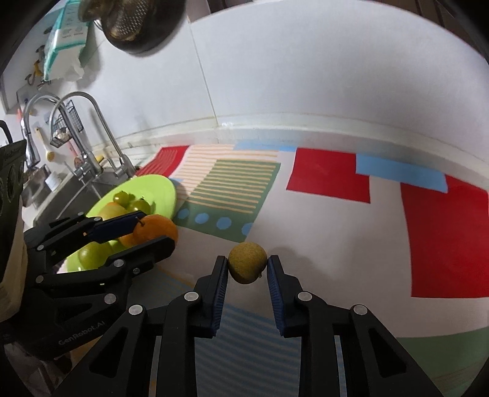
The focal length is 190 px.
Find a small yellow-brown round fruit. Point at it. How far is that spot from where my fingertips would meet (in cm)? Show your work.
Where the fingertips would meet: pixel (248, 261), depth ≈ 12.9 cm
Small yellow-brown round fruit: pixel (247, 258), depth ≈ 11.2 cm
Forward = object depth − fingertip depth = 11.2 − 12.9 = -1.7 cm
Right of the fingertips ≈ -0.1 cm
Down from the fingertips ≈ -0.7 cm
Straight-line distance = √(forward² + right² + down²) = √((-1.7)² + (-0.1)² + (-0.7)²) = 1.8 cm
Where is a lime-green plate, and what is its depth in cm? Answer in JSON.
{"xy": [156, 189], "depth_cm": 26.2}
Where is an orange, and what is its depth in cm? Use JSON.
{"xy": [155, 225], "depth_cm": 13.6}
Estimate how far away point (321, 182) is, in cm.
21.9
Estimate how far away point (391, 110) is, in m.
0.174
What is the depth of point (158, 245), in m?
0.122
